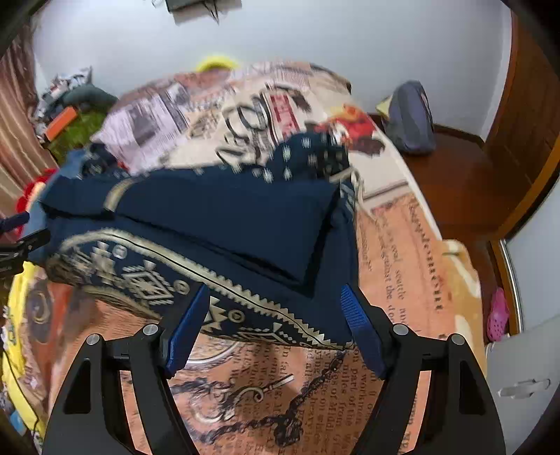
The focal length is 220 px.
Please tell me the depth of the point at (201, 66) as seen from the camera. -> about 1.001 metres
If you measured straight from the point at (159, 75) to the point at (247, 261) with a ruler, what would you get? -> about 1.568 metres
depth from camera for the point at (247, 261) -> about 0.146 metres
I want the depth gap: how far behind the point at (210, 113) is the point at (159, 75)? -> about 0.586 metres
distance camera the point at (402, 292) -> about 0.173 metres
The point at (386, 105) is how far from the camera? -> about 1.011 metres
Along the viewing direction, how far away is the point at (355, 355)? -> about 0.158 metres
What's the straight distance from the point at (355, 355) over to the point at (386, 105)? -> about 1.373 metres
